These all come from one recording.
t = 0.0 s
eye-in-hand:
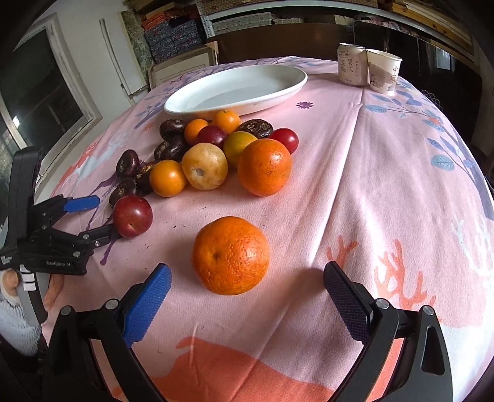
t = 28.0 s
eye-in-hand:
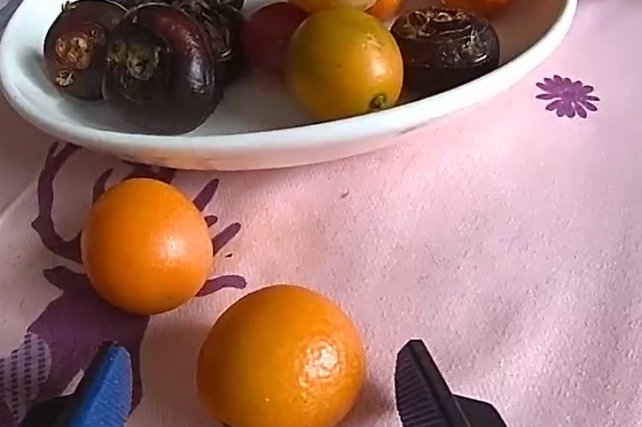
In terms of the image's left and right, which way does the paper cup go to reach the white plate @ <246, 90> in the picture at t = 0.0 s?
left
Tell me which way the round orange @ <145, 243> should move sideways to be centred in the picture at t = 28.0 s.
right
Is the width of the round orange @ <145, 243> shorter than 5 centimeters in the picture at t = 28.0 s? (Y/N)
Y
